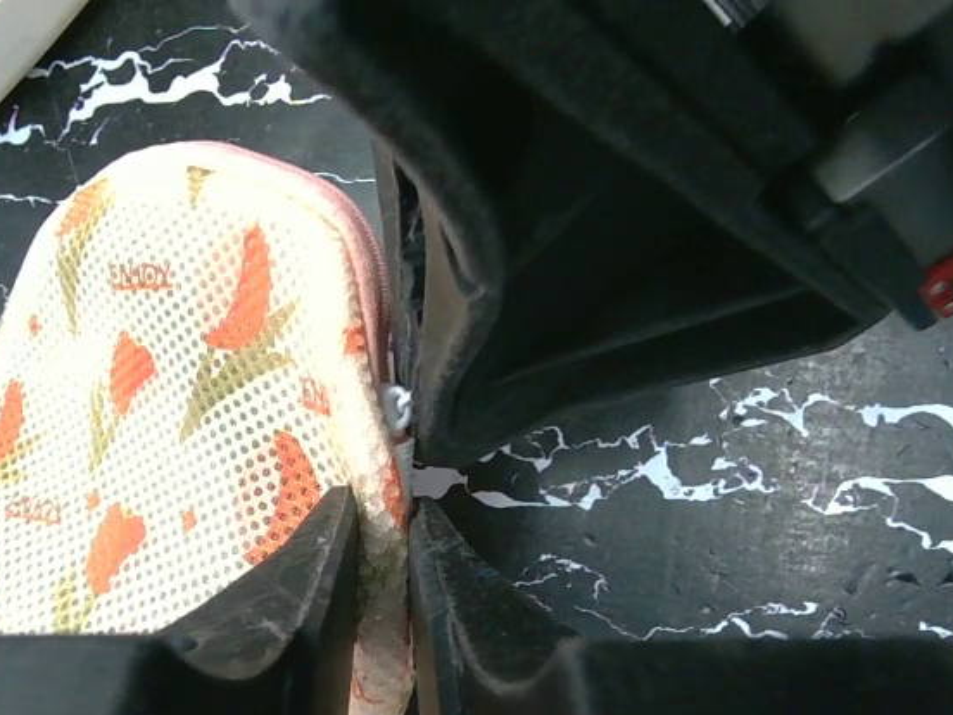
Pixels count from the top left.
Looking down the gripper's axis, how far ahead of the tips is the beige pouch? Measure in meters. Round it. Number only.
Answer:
0.03
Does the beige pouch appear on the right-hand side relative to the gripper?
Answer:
No.
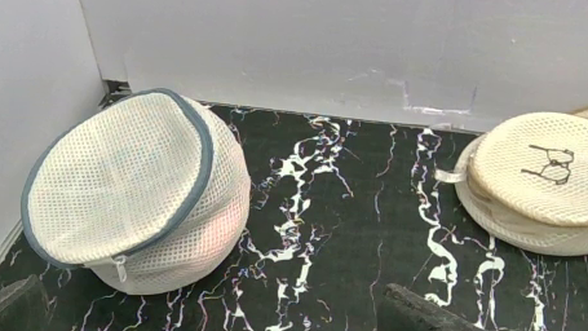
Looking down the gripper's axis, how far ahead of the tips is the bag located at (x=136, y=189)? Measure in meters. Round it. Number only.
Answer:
0.22
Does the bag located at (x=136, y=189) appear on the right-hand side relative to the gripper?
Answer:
No.
